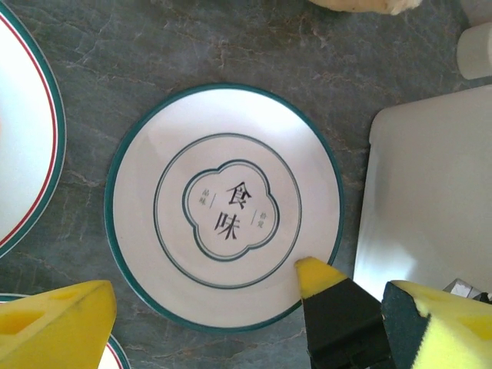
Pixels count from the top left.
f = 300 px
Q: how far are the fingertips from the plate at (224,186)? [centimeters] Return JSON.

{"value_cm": 14.7}

